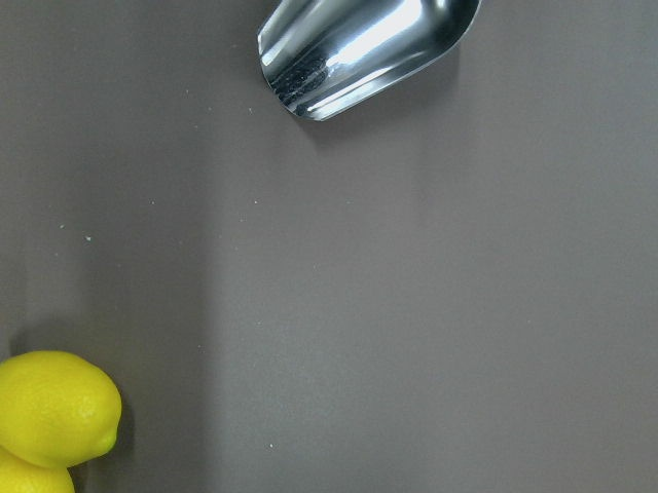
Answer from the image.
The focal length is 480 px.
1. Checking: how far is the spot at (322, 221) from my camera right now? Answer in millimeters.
Roughly 338 millimeters from the viewpoint.
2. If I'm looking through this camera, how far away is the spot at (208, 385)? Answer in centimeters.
Somewhere near 34.9 centimeters.
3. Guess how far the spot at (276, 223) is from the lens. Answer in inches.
That's 13.3 inches.
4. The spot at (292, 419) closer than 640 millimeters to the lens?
yes
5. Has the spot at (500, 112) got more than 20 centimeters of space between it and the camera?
yes
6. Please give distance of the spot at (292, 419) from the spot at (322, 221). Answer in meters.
0.150 meters or so.
